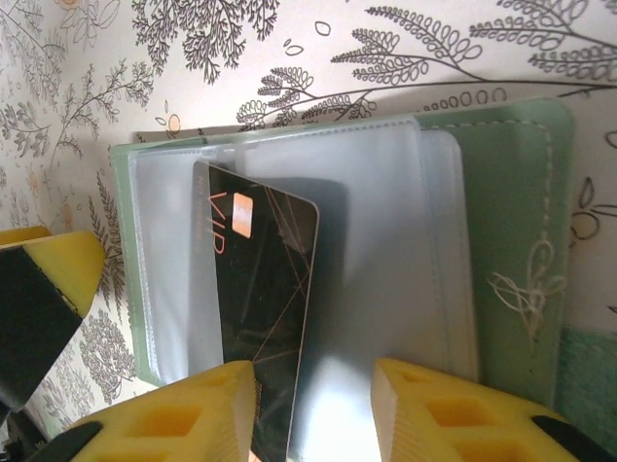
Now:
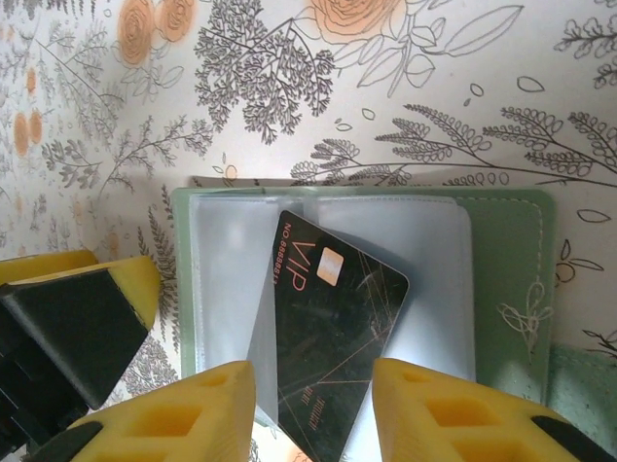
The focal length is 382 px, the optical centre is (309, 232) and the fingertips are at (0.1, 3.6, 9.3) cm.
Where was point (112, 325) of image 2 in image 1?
[35, 313]
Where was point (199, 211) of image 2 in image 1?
[137, 170]
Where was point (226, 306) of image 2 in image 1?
[168, 281]
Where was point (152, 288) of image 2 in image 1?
[88, 266]
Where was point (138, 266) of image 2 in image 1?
[69, 241]
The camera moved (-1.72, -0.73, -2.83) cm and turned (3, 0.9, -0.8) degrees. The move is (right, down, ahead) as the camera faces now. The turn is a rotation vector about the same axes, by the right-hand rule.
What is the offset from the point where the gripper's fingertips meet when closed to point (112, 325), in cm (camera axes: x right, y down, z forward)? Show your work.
In image 1: (35, 313)
Lens distortion: small
Corrected for the turn = (35, 313) rotated by (-3, -0.9, 0.8) degrees = (21, 331)
Parallax in x = 21 - 112 = -91 px
Pixels from centre = 21 - 309 = -288 px
Depth = (focal length * move right - pixels from centre * move ahead) / parallax = (382 * (-1.72) - (-288) * (-2.83)) / (-91) = (-657.04 - 815.04) / (-91) = -1472.08 / (-91) = 16.2 cm
Right of the camera ≈ -8.5 cm
Down from the camera ≈ 4.0 cm
From the fingertips = (right, down, depth) - fingertips = (-8.5, 4.0, 16.2) - (0.1, 3.6, 9.3) = (-8.6, 0.4, 6.9) cm
Would the fingertips close on that exact spot? no
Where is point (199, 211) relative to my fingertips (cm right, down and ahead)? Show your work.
In image 1: (137, 170)
Lens distortion: small
Corrected for the turn = (137, 170) rotated by (-3, -0.9, 0.8) degrees = (132, 188)
Parallax in x = 132 - 199 = -67 px
Pixels from centre = 132 - 309 = -177 px
Depth = (focal length * move right - pixels from centre * move ahead) / parallax = (382 * (-1.72) - (-177) * (-2.83)) / (-67) = (-657.04 - 500.91) / (-67) = -1157.95 / (-67) = 17.3 cm
Right of the camera = (x - centre x) * depth / focal length = (199 - 309) * 17.3 / 382 = -5.0 cm
Down from the camera = (y - centre y) * depth / focal length = (211 - 232) * 17.3 / 382 = -1.0 cm
From the fingertips = (right, down, depth) - fingertips = (-5.0, -1.0, 17.3) - (0.1, 3.6, 9.3) = (-5.1, -4.6, 8.0) cm
Would the fingertips close on that exact spot? no
